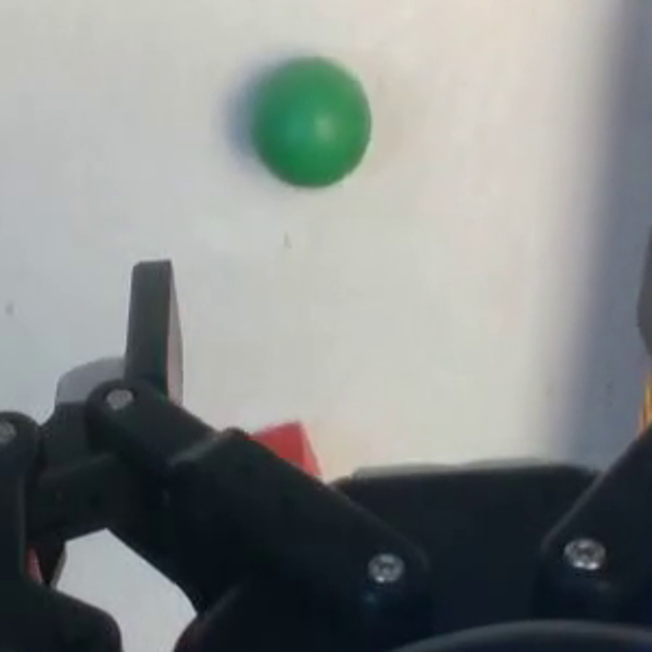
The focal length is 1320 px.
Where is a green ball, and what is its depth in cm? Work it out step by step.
Pixel: (312, 118)
Edges: (305, 57), (305, 188)
Size in the image = 188 - 57 = 131 px
True size ≈ 4.3 cm
Depth = focal length * true size / size in the image = 1320 * 4.3 / 131 = 43.3 cm
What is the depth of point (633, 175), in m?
0.506
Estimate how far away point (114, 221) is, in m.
0.511
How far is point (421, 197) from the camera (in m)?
0.509
